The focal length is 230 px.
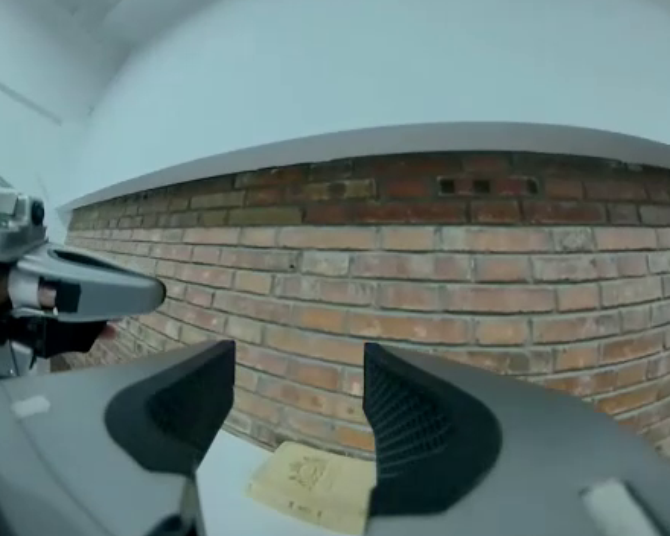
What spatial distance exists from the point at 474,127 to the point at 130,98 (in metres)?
1.555

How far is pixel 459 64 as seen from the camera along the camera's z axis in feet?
1.096

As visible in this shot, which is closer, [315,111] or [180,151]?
[315,111]

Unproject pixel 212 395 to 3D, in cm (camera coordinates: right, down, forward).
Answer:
(-4.4, 4.9, 7.5)

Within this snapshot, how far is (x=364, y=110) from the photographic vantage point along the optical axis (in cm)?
37.4

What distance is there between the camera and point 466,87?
1.075 feet

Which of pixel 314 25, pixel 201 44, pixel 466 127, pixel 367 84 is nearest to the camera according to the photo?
pixel 466 127

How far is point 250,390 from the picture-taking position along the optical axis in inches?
19.87

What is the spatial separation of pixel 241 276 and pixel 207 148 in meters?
0.340

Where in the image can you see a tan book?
[309,488]

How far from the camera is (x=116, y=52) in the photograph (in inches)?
40.28

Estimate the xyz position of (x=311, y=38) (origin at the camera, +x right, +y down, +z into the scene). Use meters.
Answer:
(-0.042, -0.608, 0.437)

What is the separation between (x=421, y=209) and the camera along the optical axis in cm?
46.5

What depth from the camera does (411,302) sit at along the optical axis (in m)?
0.449

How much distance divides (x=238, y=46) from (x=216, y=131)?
1.328 ft

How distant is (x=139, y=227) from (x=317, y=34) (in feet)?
3.103

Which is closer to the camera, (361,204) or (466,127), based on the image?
(466,127)

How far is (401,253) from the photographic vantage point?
46.9cm
